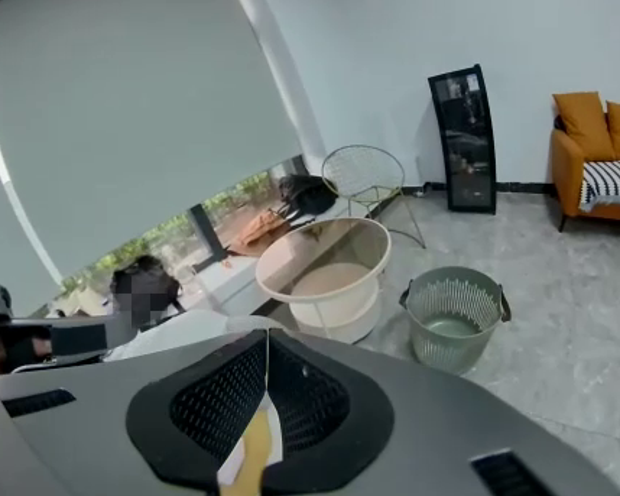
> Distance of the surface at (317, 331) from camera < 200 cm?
Yes
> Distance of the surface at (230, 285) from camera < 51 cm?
No
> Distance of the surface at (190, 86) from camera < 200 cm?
Yes
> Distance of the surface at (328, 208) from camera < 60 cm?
No
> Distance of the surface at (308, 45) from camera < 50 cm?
No
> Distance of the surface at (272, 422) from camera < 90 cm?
Yes
